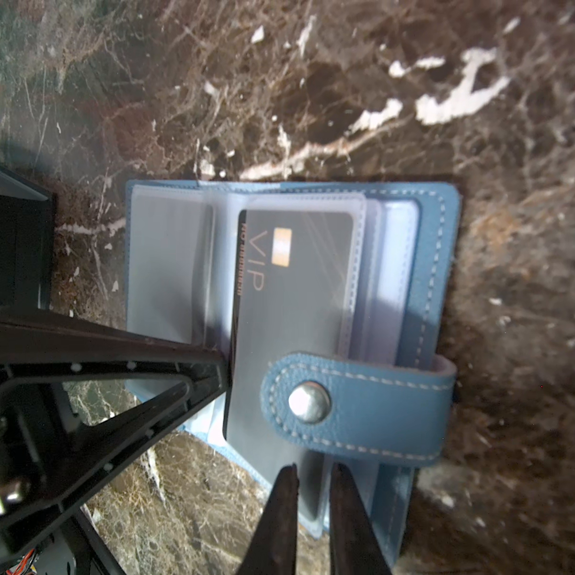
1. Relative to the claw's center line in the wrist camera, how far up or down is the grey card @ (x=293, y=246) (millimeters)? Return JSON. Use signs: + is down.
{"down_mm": -56}
